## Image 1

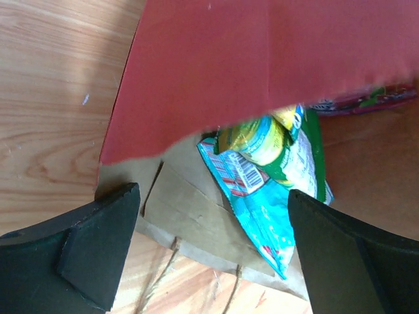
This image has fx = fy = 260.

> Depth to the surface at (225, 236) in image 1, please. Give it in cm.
The camera sees the surface at (225, 236) in image 1 at a depth of 23.6 cm.
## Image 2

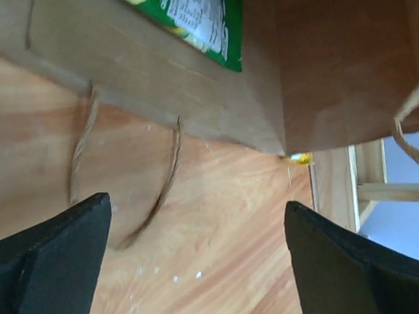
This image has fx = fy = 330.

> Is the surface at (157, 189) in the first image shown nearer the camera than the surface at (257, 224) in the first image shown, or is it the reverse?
Comparing the surface at (157, 189) in the first image shown with the surface at (257, 224) in the first image shown, the nearer to the camera is the surface at (157, 189) in the first image shown.
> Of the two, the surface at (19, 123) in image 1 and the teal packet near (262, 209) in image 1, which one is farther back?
Depth comparison of the surface at (19, 123) in image 1 and the teal packet near (262, 209) in image 1: the farther is the teal packet near (262, 209) in image 1.
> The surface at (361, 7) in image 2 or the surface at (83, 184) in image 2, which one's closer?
In the depth comparison of the surface at (83, 184) in image 2 and the surface at (361, 7) in image 2, the closer one is the surface at (83, 184) in image 2.
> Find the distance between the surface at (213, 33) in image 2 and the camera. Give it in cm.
Along the camera's viewing axis, the surface at (213, 33) in image 2 is 25.3 cm out.
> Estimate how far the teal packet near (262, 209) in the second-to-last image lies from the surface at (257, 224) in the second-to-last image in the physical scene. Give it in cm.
The estimated distance from the teal packet near (262, 209) in the second-to-last image to the surface at (257, 224) in the second-to-last image is 1.2 cm.
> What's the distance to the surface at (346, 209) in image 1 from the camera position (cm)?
The picture puts the surface at (346, 209) in image 1 at a depth of 36.0 cm.
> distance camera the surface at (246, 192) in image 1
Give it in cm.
The z-distance from the camera to the surface at (246, 192) in image 1 is 21.5 cm.
